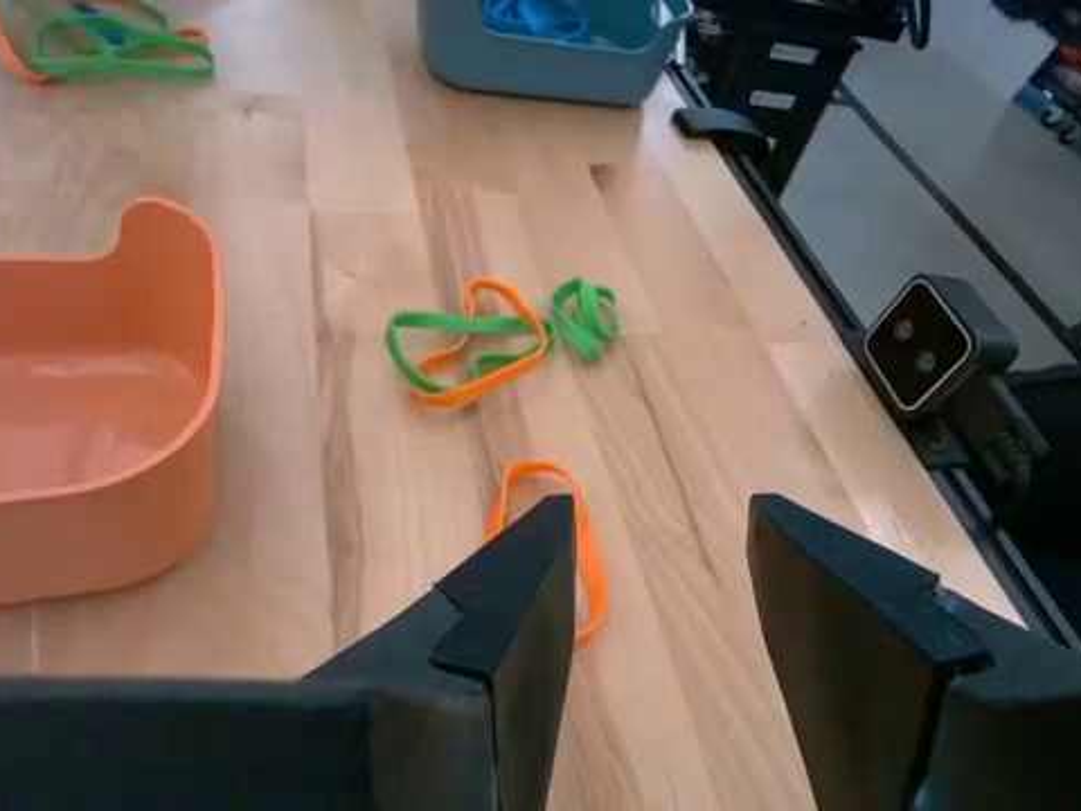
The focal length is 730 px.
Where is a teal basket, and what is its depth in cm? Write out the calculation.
Pixel: (602, 70)
Opposite edges: (424, 52), (669, 52)
Size in the image = 669 − 424 = 245 px
Physical size ≈ 13.9 cm
Depth = focal length × physical size ÷ size in the image = 730 × 13.9 ÷ 245 = 41.4 cm
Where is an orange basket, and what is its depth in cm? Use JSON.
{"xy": [46, 352], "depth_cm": 22.3}
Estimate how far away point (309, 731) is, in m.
0.034
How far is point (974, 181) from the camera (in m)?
2.575
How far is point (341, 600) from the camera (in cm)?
20.5
